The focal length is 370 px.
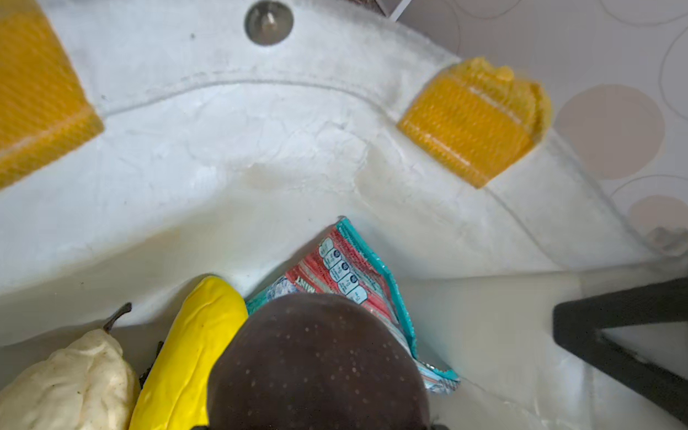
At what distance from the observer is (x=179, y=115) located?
106mm

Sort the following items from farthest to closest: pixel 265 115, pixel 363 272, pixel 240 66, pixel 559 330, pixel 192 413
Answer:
pixel 363 272, pixel 192 413, pixel 559 330, pixel 265 115, pixel 240 66

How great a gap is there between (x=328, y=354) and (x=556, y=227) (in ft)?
0.322

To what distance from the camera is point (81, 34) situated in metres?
0.075

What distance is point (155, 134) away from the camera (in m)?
0.106

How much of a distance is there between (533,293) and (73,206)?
0.175 metres

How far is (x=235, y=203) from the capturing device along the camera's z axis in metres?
0.173

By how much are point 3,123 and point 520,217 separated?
0.152 m

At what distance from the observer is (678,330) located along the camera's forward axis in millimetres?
128

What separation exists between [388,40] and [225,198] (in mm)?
93

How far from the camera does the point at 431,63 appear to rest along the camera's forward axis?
113mm

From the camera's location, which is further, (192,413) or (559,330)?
(192,413)

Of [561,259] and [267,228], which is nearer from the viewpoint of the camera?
[561,259]

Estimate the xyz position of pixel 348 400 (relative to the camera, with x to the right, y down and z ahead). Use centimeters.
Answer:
(0.1, 3.7, 7.8)

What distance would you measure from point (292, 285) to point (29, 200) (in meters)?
0.147

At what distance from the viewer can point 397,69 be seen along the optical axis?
117mm

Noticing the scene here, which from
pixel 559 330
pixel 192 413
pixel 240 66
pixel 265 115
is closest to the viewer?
pixel 240 66

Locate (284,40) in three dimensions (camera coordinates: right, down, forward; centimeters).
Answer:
(-1.7, -4.5, 10.4)

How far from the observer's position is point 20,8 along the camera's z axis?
0.065m

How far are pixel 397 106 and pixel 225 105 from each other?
0.056 metres

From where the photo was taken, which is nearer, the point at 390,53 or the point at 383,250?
the point at 390,53

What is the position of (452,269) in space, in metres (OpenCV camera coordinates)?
(0.056, 0.027, 0.196)

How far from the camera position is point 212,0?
0.285 feet
